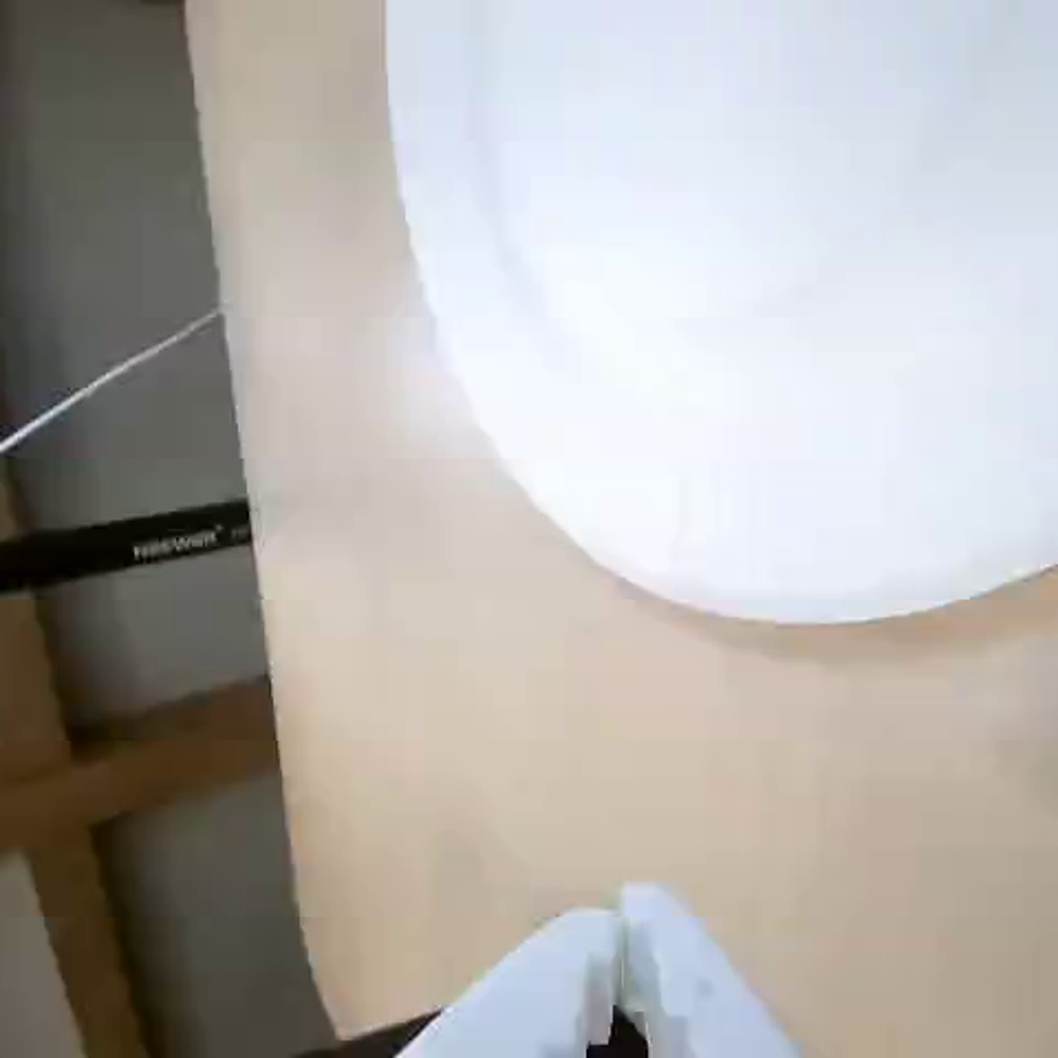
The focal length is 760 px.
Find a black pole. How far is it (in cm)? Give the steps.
Position in the image: (34, 558)
Opposite edges: (11, 535), (22, 589)
Span in the image = √((22 − 11)² + (589 − 535)²) = 55 px
Actual span ≈ 2.8 cm
Depth = focal length × actual span ÷ span in the image = 760 × 2.8 ÷ 55 = 38.7 cm
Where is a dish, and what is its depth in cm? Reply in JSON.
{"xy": [781, 289], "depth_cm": 12.0}
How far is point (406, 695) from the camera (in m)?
0.26
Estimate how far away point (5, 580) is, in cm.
38.6
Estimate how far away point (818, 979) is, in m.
0.14
